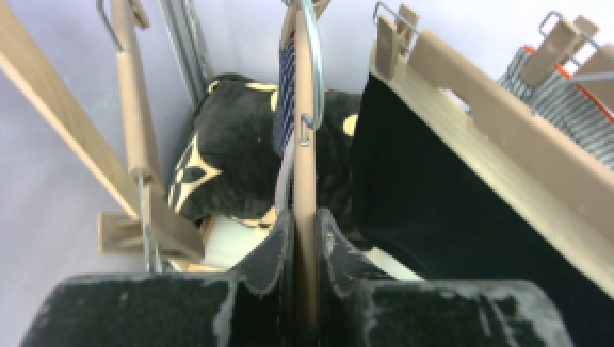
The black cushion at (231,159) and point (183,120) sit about 18.9 cm from each other.
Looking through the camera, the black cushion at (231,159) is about 52.0 cm away.
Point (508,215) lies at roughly 23.1 cm from the camera.
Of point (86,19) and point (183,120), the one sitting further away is point (183,120).
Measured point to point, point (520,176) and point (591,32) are 13.4 cm apart.
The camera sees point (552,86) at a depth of 25.7 cm.
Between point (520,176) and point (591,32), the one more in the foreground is point (520,176).
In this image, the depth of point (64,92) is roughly 23.9 cm.
